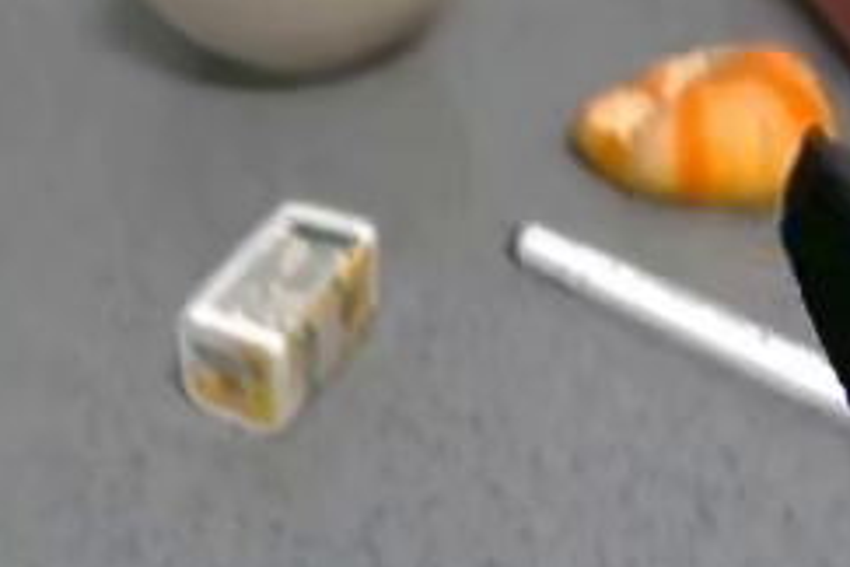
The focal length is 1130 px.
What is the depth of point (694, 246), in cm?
45.7
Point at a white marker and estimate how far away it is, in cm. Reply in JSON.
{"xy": [683, 316], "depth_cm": 40.8}
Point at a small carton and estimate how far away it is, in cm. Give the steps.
Pixel: (281, 316)
Edges: (199, 404), (366, 220)
Apparent span = √((366 − 199)² + (404 − 220)²) = 248 px
Real span ≈ 9.0 cm
Distance from the camera = focal length × real span / apparent span = 1130 × 9.0 / 248 = 41.0 cm
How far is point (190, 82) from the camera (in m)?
0.60
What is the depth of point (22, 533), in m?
0.37
